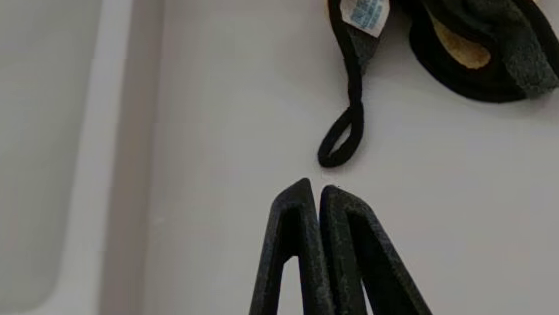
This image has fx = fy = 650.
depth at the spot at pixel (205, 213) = 0.306 m
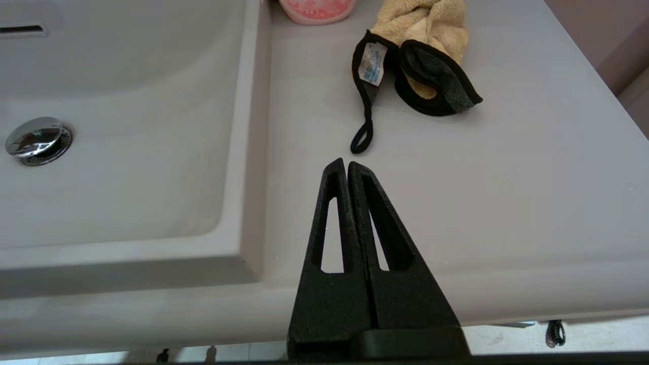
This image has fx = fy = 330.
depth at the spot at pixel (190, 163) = 0.346 m
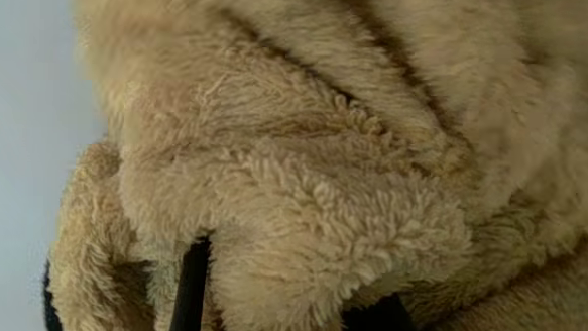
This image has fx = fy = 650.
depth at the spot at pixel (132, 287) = 0.117 m
